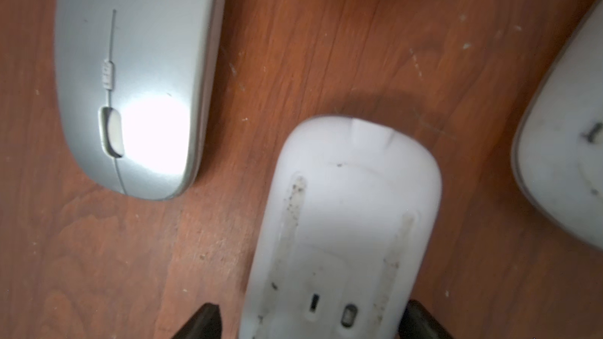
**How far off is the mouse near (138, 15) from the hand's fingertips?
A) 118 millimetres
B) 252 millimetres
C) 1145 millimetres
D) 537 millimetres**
A

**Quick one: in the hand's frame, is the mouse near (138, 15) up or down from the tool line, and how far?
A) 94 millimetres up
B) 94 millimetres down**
A

